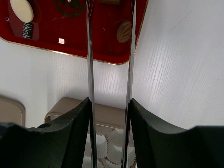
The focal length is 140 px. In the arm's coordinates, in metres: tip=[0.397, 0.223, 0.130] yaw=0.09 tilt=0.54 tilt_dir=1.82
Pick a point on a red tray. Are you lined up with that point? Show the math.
Red tray: pixel (108, 45)
Going straight down, the gripper lands at: (116, 73)
Gap right in the picture ≈ -0.015 m
Gap up in the picture ≈ 0.050 m
Picture right, in the arm's axes = (cos(yaw), sin(yaw)) = (cos(0.09), sin(0.09)) = (0.996, 0.090)
Picture up, in the arm's axes = (-sin(yaw), cos(yaw)) = (-0.090, 0.996)
Move = gap right × picture right + gap up × picture up = -0.015 × (0.996, 0.090) + 0.050 × (-0.090, 0.996) = (-0.019, 0.048) m
Goal = tip + move = (0.397, 0.223) + (-0.019, 0.048) = (0.378, 0.271) m
Length of the move = √((-0.019)² + 0.048²) = 0.052 m
Lined up (within 0.02 m)? 0.052 ≥ 0.02, so no
